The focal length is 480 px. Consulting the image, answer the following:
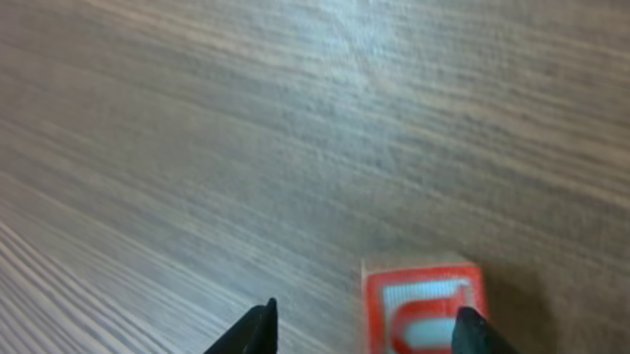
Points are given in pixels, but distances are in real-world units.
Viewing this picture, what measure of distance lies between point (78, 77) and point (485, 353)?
0.771 ft

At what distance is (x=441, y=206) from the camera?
151 mm

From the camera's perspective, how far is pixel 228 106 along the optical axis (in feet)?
0.64

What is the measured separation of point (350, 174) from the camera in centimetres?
16.7

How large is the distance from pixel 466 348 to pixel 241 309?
126 millimetres

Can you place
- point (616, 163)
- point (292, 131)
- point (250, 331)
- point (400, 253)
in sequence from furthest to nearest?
1. point (292, 131)
2. point (400, 253)
3. point (616, 163)
4. point (250, 331)

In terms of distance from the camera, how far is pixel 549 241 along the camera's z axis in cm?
13.4

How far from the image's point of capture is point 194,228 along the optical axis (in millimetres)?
204

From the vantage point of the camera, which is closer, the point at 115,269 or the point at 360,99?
the point at 360,99

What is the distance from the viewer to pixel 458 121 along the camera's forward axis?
0.15 meters

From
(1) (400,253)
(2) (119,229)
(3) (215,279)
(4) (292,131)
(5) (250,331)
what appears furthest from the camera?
(2) (119,229)

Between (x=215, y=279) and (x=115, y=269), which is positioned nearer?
(x=215, y=279)

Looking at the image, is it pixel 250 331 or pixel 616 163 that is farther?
pixel 616 163

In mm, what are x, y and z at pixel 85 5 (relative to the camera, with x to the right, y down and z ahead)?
(-111, -84, 241)

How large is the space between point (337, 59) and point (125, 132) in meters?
0.11

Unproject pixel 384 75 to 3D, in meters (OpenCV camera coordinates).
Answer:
(0.024, -0.035, 0.160)

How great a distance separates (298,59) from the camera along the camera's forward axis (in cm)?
17.7

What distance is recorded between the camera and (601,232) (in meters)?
0.13

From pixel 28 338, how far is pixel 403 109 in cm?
23.1

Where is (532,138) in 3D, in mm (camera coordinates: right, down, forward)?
(65, -11, 136)

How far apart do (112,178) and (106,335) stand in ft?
0.24

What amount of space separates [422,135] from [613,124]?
0.184 ft

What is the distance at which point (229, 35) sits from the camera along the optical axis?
0.19 meters
